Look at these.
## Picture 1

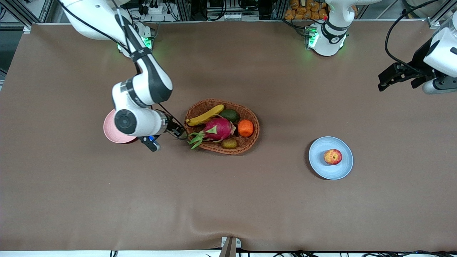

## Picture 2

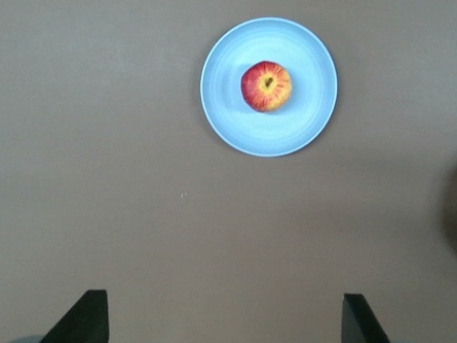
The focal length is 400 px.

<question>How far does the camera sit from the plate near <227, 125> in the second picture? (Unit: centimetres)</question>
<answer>60.0 cm</answer>
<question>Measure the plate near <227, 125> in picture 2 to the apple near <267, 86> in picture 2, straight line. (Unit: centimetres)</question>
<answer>9.9 cm</answer>
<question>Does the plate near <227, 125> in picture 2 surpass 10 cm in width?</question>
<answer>Yes</answer>
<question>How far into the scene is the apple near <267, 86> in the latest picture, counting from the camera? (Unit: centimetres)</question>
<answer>53.2 cm</answer>
